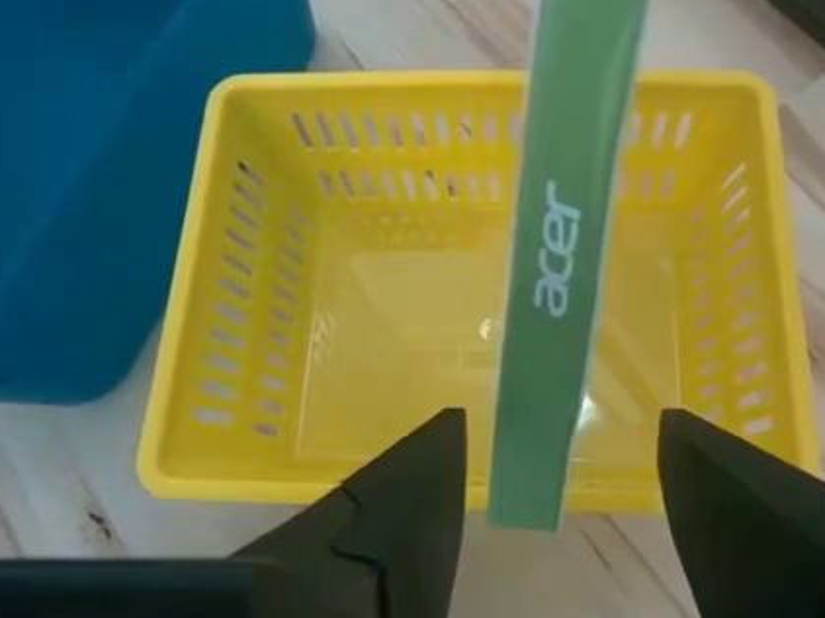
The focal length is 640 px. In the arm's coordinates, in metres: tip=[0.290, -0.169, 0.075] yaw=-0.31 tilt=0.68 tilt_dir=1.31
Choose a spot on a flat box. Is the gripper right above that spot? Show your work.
Flat box: at (573, 221)
Where the gripper would land: (565, 432)
Gap right in the image ≈ 0.001 m
Gap up in the image ≈ 0.028 m
Image right, in the arm's axes = (cos(yaw), sin(yaw)) = (cos(-0.31), sin(-0.31)) = (0.952, -0.305)
Image up, in the arm's axes = (-sin(yaw), cos(yaw)) = (0.305, 0.952)
Move = gap right · image right + gap up · image up = 0.001 · (0.952, -0.305) + 0.028 · (0.305, 0.952) = (0.009, 0.026) m
Target = tip + move = (0.290, -0.169) + (0.009, 0.026) = (0.299, -0.143) m
Distance to move = √(0.009² + 0.026²) = 0.028 m
Lined up (within 0.02 m)? 0.028 ≥ 0.02, so no
